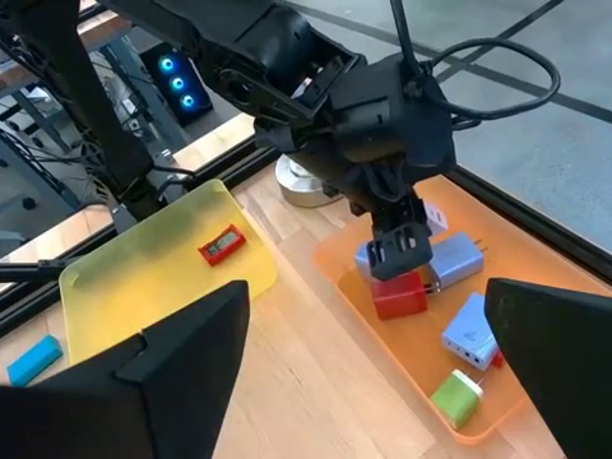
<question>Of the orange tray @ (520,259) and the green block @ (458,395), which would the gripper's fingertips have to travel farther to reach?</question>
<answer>The orange tray.</answer>
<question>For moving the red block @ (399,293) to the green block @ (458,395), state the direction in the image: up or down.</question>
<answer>Down.</answer>
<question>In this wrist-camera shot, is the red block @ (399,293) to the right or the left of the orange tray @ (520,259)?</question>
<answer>Left.</answer>
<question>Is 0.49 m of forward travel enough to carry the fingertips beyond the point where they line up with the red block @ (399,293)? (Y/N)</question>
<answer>Y.</answer>
